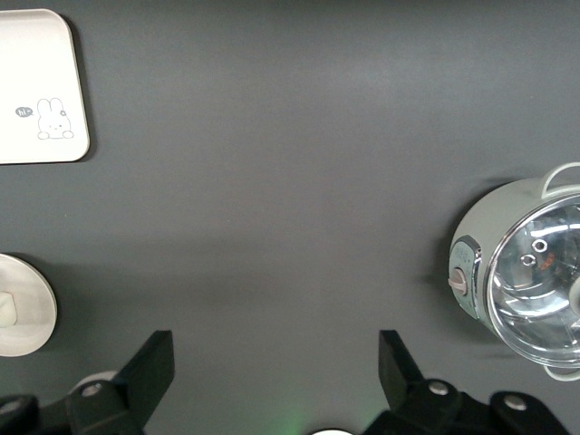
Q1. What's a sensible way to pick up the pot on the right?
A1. By both side handles, keeping it level.

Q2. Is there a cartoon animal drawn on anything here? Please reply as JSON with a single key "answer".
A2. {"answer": "yes"}

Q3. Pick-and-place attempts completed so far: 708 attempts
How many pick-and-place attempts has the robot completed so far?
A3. 708 attempts

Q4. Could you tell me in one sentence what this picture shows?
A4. A robot's black gripper fingers reach over a grey surface holding a pale electric pot with a clear lid, a white rectangular tray with a bunny drawing, and a round whitish disc.

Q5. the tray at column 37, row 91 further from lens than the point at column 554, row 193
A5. yes

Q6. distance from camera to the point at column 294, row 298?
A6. roughly 611 millimeters

